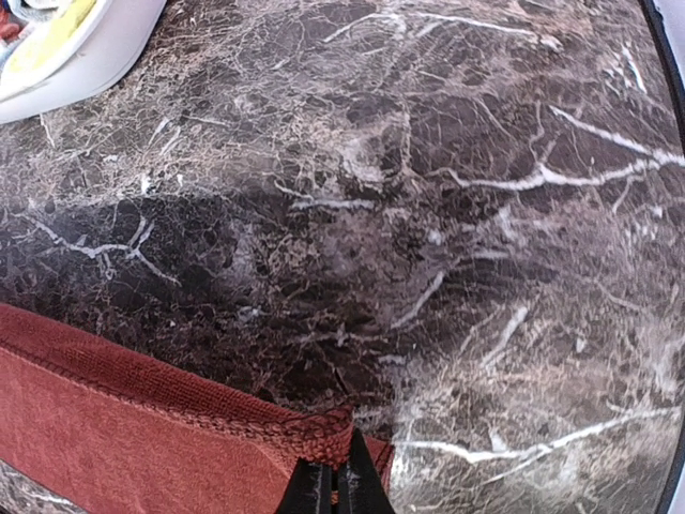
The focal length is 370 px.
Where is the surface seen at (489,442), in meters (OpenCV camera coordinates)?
(0.093, 0.109, 0.185)

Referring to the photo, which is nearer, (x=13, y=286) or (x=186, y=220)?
(x=186, y=220)

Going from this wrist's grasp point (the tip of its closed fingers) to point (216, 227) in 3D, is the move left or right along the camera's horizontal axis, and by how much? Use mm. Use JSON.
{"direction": "left", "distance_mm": 73}

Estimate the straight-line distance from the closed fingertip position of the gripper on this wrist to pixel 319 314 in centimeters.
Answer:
11.6

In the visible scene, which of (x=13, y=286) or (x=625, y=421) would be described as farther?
(x=13, y=286)

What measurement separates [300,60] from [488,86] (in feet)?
0.407

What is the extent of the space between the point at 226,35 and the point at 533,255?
0.850 feet

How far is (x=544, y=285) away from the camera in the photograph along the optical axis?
187mm

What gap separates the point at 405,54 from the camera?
210mm

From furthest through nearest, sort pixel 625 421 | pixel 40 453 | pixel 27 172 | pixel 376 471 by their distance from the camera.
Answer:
pixel 27 172
pixel 40 453
pixel 625 421
pixel 376 471

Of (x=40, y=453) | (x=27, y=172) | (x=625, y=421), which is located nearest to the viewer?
(x=625, y=421)

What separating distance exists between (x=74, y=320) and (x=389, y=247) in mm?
245

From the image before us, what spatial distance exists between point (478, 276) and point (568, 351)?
74 mm

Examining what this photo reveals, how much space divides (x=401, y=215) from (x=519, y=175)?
7.6 centimetres

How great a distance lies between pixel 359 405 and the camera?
199 millimetres

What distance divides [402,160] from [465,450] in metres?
0.175

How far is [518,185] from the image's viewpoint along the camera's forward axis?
19.3 centimetres

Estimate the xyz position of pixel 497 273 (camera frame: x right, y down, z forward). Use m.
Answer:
(0.092, 0.009, 0.192)

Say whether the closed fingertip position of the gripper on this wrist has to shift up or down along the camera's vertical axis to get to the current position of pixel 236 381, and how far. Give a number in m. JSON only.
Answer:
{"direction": "down", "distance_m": 0.024}

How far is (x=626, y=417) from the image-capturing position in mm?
169

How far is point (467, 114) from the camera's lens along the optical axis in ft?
0.659

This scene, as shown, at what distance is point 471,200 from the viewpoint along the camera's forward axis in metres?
0.197

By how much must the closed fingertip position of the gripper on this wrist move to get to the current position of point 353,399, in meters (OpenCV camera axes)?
(0.012, 0.030, 0.107)

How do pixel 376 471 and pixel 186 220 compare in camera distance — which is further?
pixel 186 220

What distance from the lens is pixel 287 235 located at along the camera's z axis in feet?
0.701

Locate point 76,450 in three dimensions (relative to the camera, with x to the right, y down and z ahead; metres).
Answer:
(-0.208, 0.156, 0.219)

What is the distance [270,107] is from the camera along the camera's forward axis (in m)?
0.222
